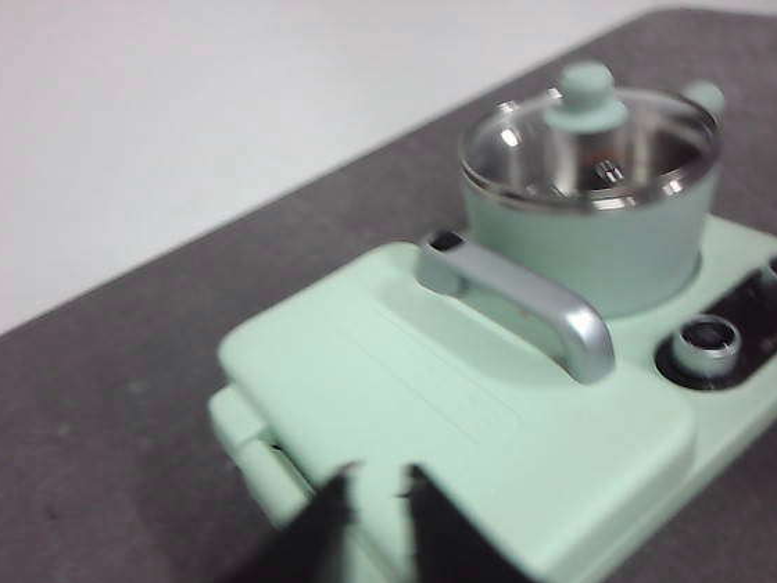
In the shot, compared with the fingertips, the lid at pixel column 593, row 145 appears higher.
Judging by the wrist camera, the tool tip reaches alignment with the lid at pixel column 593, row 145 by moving up.
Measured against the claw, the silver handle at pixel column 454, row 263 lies right.
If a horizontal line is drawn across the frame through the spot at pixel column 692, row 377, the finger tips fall below it.
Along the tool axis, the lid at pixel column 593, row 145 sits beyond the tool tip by 29.5 centimeters.
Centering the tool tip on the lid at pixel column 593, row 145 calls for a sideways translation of 12.9 centimeters to the right.
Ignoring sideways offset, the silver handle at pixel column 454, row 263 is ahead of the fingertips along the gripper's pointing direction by 25.2 centimeters.
